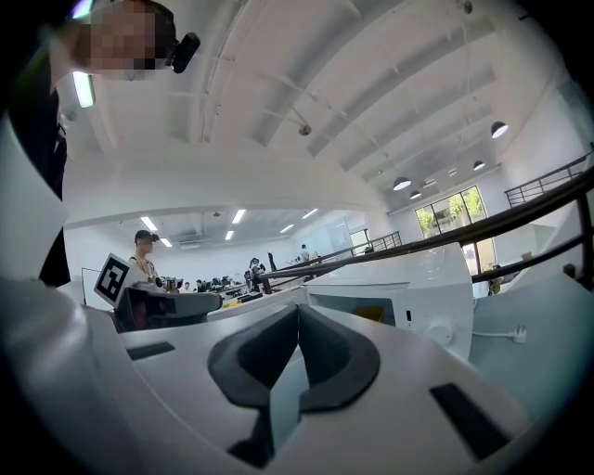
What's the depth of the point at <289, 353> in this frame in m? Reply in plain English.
The point at <289, 353> appears at a camera distance of 0.09 m.
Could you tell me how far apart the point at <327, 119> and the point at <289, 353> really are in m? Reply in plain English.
The distance from the point at <327, 119> to the point at <289, 353> is 3.64 m.
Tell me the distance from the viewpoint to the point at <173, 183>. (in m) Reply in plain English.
In this image, the depth of the point at <173, 183> is roughly 1.58 m.
